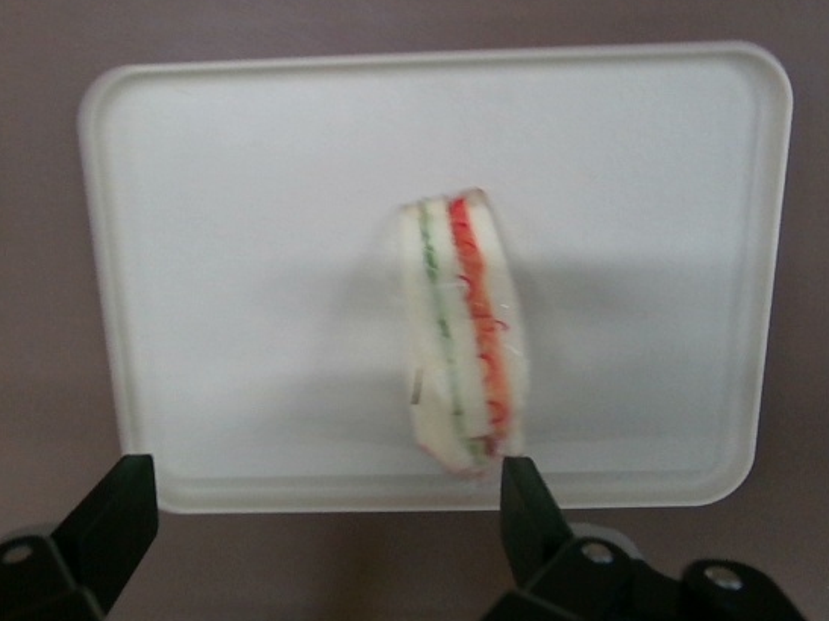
[INFO] fingertips to the tray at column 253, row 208 (cm): 19.9
[INFO] the sandwich ahead of fingertips along the tool axis (cm): 13.8
[INFO] the sandwich left or right of hand: right
